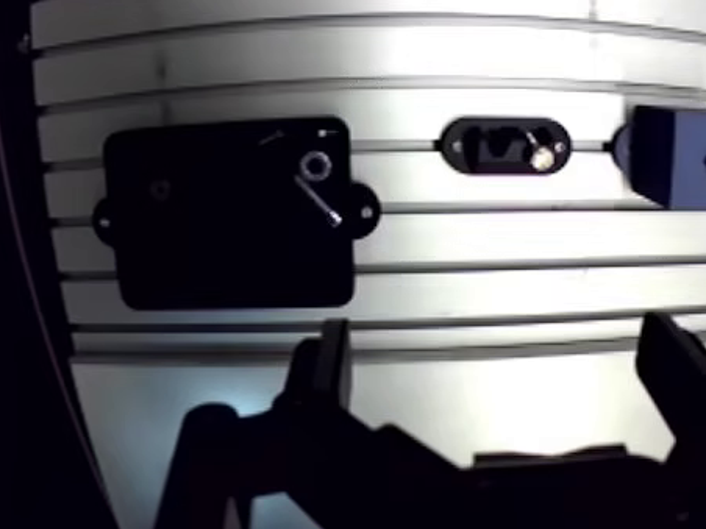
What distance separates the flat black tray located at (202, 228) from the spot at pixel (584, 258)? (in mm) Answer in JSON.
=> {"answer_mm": 319}
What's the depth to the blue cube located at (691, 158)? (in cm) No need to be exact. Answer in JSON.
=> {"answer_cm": 38}
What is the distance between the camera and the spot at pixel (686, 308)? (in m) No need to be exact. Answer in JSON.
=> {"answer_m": 0.49}
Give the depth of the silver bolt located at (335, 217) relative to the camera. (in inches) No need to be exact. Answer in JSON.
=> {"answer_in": 18}
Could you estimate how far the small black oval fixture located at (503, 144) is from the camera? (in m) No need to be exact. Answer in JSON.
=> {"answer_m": 0.44}
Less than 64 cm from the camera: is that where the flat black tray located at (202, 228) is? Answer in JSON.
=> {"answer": true}
